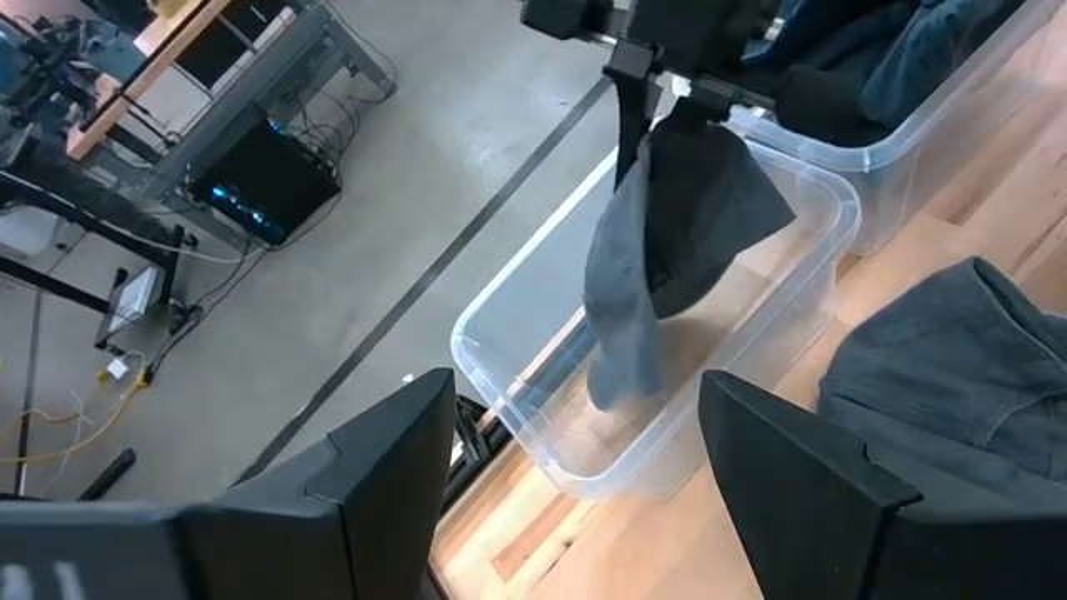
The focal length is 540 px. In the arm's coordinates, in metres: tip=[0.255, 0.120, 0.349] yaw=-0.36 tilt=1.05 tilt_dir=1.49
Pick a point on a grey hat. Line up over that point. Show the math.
Grey hat: at (669, 234)
Where the gripper would land: below the picture
Error right in the picture ~ 0.005 m
Error up in the picture ~ 0.166 m
Picture right, in the arm's axes = (cos(yaw), sin(yaw)) = (cos(-0.36), sin(-0.36)) = (0.936, -0.352)
Picture up, in the arm's axes = (-sin(yaw), cos(yaw)) = (0.352, 0.936)
Move = error right * picture right + error up * picture up = 0.005 * (0.936, -0.352) + 0.166 * (0.352, 0.936) = (0.063, 0.154) m
New position = tip + move = (0.255, 0.120) + (0.063, 0.154) = (0.318, 0.274) m
Length of the move = sqrt(0.063**2 + 0.154**2) = 0.166 m
Already lined up (within 0.02 m)? 0.166 >= 0.02, so no
